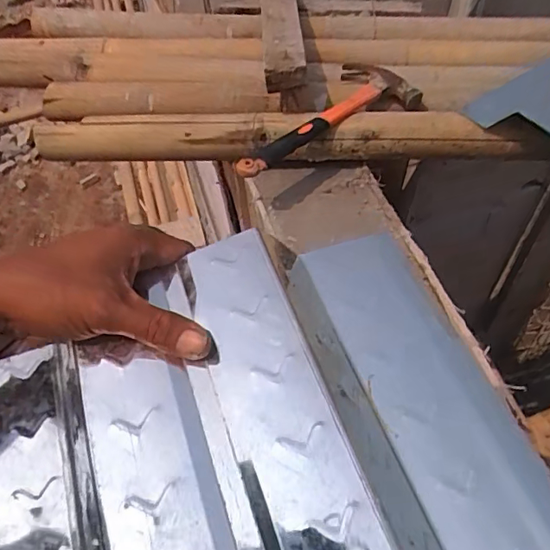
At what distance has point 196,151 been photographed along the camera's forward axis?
0.758 metres

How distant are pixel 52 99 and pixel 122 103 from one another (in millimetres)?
137

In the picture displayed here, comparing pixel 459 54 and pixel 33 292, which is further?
pixel 459 54

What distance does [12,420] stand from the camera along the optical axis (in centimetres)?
35.5

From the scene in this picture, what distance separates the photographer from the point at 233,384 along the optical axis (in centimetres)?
30.7

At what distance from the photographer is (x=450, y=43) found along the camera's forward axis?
2.722 ft

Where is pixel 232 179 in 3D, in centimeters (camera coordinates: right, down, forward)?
(-9.1, -20.4, 109.4)

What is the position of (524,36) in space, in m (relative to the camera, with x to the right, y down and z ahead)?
(0.409, -0.391, 0.841)

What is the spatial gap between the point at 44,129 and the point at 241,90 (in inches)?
11.80

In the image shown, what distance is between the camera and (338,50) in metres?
0.857

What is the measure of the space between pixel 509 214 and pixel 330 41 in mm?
1056

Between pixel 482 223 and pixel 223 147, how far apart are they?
1.179m

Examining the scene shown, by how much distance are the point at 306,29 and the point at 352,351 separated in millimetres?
705

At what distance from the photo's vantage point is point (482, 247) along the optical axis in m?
1.753

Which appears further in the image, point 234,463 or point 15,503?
point 15,503

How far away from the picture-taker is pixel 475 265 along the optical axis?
1823mm

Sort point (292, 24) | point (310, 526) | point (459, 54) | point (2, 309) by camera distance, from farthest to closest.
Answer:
1. point (459, 54)
2. point (292, 24)
3. point (2, 309)
4. point (310, 526)

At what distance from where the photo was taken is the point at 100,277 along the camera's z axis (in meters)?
0.317

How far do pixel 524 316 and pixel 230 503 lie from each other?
2606 mm

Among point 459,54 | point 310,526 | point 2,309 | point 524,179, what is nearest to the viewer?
point 310,526

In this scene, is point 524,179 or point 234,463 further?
point 524,179

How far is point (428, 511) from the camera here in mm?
300

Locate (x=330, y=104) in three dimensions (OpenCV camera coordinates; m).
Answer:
(0.081, -0.249, 0.748)
